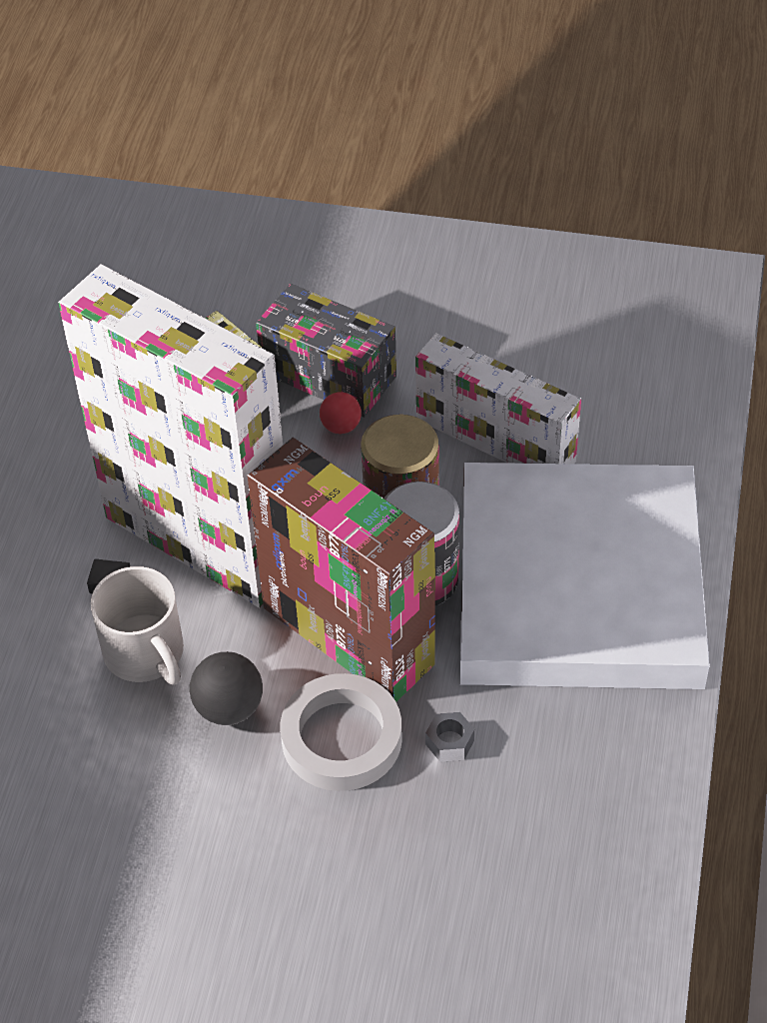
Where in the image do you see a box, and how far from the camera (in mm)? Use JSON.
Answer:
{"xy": [174, 423], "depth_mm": 1707}

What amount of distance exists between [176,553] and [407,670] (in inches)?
10.79

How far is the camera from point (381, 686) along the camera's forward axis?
1.77 meters

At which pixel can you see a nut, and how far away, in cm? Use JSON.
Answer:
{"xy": [453, 725], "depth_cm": 175.5}

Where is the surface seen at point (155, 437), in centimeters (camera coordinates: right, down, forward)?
(-20.6, -6.7, 174.6)

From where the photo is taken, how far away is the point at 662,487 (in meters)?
1.88

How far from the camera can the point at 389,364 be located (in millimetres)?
2004

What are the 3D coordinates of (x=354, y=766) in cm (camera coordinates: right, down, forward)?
(-2.6, 22.6, 171.5)

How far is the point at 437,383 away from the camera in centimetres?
193.0

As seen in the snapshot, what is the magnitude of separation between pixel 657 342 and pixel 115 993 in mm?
896

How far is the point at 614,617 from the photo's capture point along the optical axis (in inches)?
70.38

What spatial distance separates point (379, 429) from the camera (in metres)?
1.84

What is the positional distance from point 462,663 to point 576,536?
0.590 ft

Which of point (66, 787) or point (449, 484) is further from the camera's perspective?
point (449, 484)

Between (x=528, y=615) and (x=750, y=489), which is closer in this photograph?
(x=528, y=615)

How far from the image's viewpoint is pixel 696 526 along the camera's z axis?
1.85 metres

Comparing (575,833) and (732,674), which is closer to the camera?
(575,833)

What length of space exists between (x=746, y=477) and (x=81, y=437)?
1.30 m

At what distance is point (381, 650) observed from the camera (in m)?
1.73
